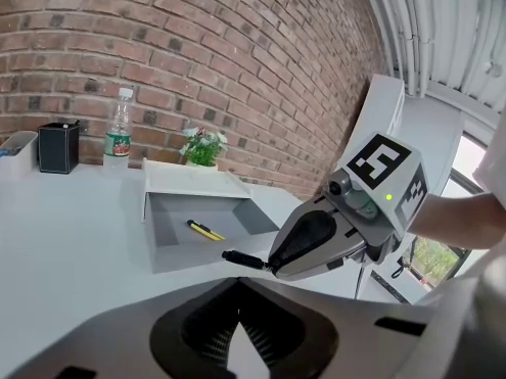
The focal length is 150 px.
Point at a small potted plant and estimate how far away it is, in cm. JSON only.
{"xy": [204, 144], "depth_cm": 43.7}
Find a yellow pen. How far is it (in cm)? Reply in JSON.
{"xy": [202, 229], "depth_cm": 28.7}
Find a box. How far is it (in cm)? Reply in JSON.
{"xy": [177, 245], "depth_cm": 17.5}
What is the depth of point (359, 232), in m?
0.126
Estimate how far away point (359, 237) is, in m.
0.124
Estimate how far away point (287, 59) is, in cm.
51.5
